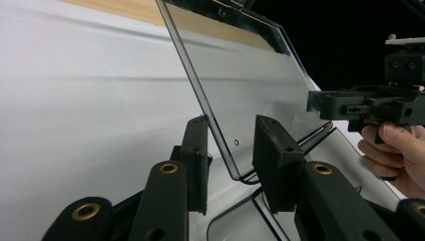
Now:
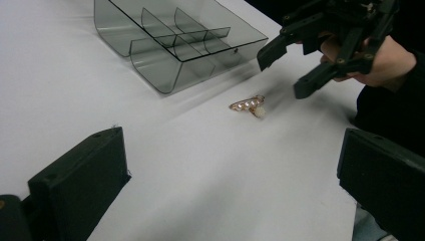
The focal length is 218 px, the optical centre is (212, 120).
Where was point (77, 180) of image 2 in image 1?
on the gripper
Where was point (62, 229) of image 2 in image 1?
on the gripper
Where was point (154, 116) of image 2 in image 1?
out of view
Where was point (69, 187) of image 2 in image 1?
on the gripper
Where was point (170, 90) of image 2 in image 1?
out of view
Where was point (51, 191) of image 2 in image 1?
on the gripper
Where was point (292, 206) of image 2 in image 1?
out of view
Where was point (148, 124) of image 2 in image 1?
out of view
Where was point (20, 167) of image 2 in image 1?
out of view
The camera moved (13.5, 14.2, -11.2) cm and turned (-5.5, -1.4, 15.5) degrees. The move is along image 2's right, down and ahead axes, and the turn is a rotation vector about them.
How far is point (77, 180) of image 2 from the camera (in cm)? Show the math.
Same point in image 1: it moves with the camera, so can't triangulate
Depth by eye ≈ 6.0 cm
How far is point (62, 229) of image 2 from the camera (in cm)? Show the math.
Same point in image 1: it moves with the camera, so can't triangulate
Depth by eye ≈ 5.6 cm
